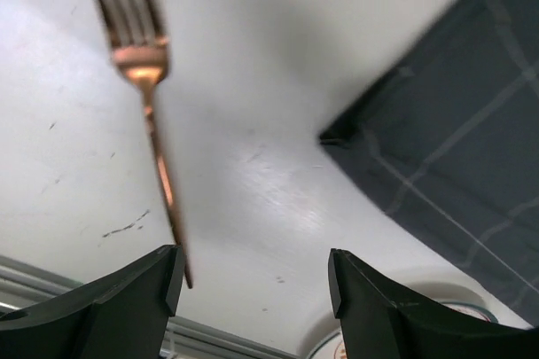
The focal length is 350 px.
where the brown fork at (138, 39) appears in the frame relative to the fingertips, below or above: above
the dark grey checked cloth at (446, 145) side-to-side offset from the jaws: 0.115 metres to the right
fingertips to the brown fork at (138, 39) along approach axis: 0.080 metres
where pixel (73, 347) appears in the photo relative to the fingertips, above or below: below
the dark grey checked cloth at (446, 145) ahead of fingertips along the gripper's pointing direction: 0.087 metres
